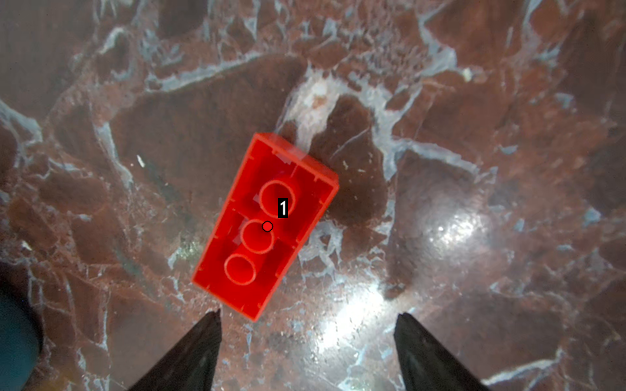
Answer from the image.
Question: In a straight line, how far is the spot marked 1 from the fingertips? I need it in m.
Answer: 0.044

